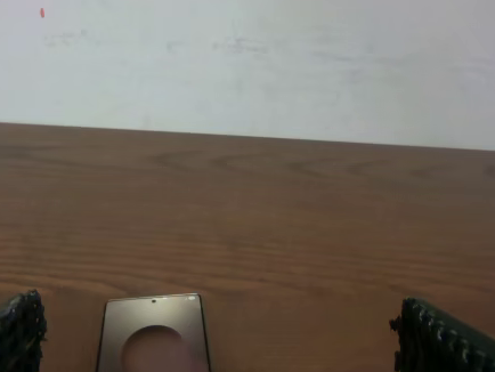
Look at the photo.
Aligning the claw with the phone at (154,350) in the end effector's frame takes 5 centimetres left and 15 centimetres down.
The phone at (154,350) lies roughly 20 centimetres from the fingertips.
